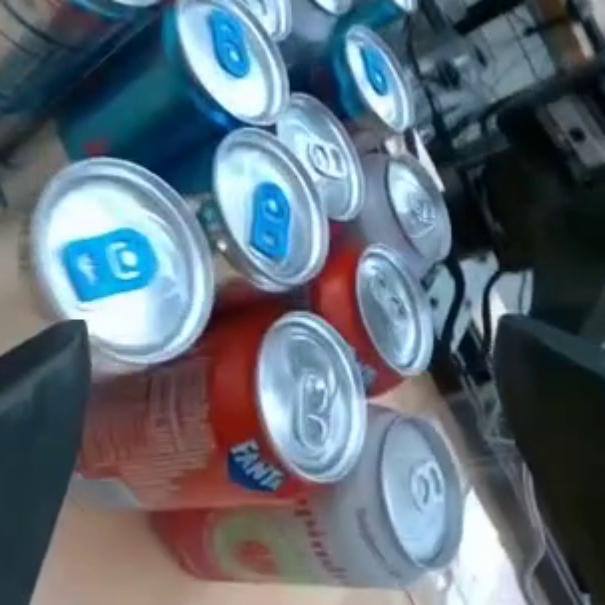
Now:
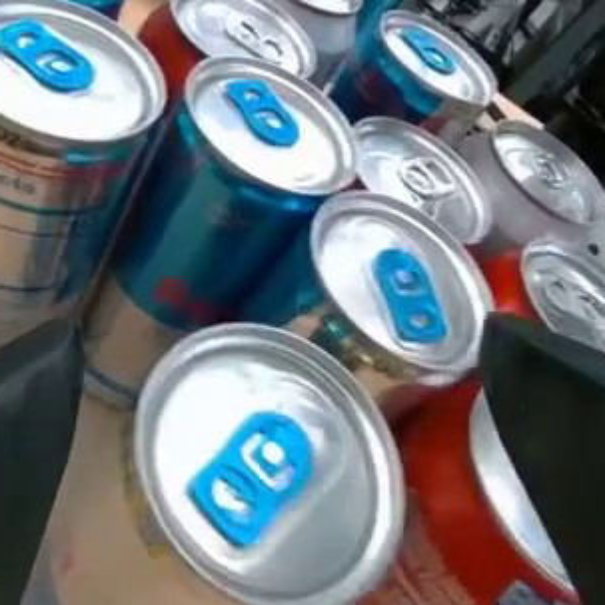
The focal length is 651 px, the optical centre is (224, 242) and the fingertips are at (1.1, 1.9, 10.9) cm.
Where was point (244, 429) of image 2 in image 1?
[116, 234]
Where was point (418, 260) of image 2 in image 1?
[288, 201]
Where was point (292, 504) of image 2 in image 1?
[129, 294]
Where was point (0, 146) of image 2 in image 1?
out of view
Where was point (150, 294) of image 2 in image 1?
[80, 144]
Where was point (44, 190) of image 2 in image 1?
[42, 13]
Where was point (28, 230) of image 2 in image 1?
[14, 39]
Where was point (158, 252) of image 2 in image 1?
[102, 113]
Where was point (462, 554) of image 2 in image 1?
[223, 413]
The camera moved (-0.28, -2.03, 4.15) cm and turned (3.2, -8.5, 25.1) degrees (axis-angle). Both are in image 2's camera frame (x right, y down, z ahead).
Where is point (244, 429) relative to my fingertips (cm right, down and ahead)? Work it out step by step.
In image 1: (116, 234)
Lens distortion: small
Corrected for the turn = (116, 234) rotated by (-3.2, 8.5, -25.1) degrees = (225, 295)
Parallax in y = 295 - 429 = -134 px
Pixels from centre = 295 - 242 = 53 px
Depth = (focal length * move down - pixels from centre * move ahead) / parallax = (651 * (-2.03) - 53 * 4.15) / (-134) = (-1321.53 - 219.95) / (-134) = -1541.48 / (-134) = 11.5 cm
Right of the camera = (x - centre x) * depth / focal length = (244 - 224) * 11.5 / 651 = 0.4 cm
Down from the camera = (y - centre y) * depth / focal length = (429 - 242) * 11.5 / 651 = 3.3 cm
Offset = (right, down, depth) - fingertips = (0.4, 3.3, 11.5) - (1.1, 1.9, 10.9) = (-0.7, 1.4, 0.6) cm
Between the fingers? maybe
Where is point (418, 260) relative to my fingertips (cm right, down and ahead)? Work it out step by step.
In image 1: (288, 201)
Lens distortion: small
Corrected for the turn = (288, 201) rotated by (-3.2, 8.5, -25.1) degrees = (368, 191)
Parallax in y = 191 - 260 = -69 px
Pixels from centre = 191 - 242 = -51 px
Depth = (focal length * move down - pixels from centre * move ahead) / parallax = (651 * (-2.03) - (-51) * 4.15) / (-69) = (-1321.53 - (-211.65)) / (-69) = -1109.88 / (-69) = 16.1 cm
Right of the camera = (x - centre x) * depth / focal length = (418 - 224) * 16.1 / 651 = 4.8 cm
Down from the camera = (y - centre y) * depth / focal length = (260 - 242) * 16.1 / 651 = 0.4 cm
Offset = (right, down, depth) - fingertips = (4.8, 0.4, 16.1) - (1.1, 1.9, 10.9) = (3.7, -1.5, 5.2) cm
Between the fingers? no
